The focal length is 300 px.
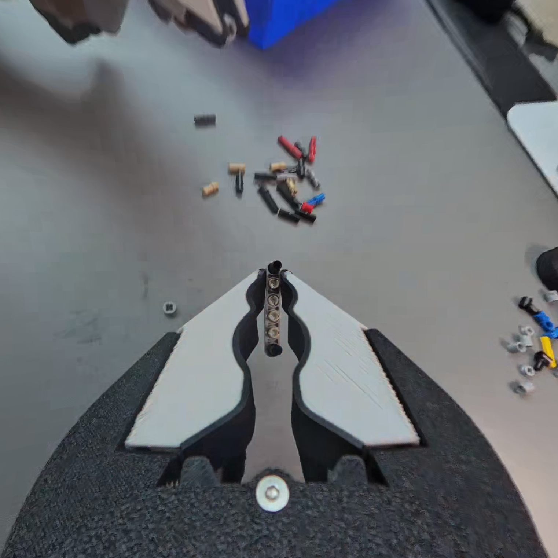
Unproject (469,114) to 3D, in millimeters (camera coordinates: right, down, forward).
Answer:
(197, -169, 327)

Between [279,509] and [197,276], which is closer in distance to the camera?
[279,509]

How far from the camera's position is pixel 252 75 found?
0.274m

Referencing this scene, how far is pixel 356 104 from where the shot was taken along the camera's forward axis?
29.1cm

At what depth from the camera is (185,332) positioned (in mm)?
93

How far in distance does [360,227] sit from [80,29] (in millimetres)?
230

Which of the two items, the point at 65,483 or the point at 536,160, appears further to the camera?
the point at 536,160

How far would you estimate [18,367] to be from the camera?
145mm

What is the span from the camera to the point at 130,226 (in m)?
0.190

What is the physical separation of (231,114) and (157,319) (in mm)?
178

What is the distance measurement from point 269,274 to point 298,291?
30mm

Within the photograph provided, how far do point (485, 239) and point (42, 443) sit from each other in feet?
1.100

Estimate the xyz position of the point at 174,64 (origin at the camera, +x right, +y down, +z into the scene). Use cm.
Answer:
(-8.7, -17.3, 25.7)

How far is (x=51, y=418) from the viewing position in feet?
0.458

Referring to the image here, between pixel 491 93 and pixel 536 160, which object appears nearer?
pixel 536 160

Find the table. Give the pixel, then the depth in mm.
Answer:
[169,308], 176 mm

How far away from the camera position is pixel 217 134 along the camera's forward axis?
0.238m

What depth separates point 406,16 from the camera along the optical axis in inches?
14.79
